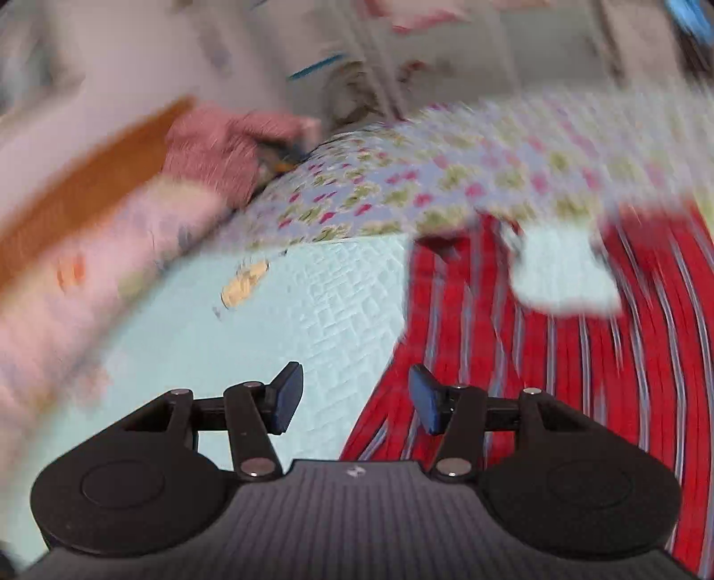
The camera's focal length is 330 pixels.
[request] Which has the lower depth value, the spot at pixel 592,349 or the spot at pixel 139,253? Use a full sentence.
[reply] Between the spot at pixel 592,349 and the spot at pixel 139,253, the lens is nearest to the spot at pixel 592,349.
[request] How far from the camera would you say the spot at pixel 236,145 is? Use a full sentence.
[reply] Measured from the camera, the spot at pixel 236,145 is 33.7 in away.
[request] If I'm looking through this camera, how far away is the spot at pixel 307,269? Use a full sentence.
[reply] In this image, the depth of the spot at pixel 307,269 is roughly 17.7 in.
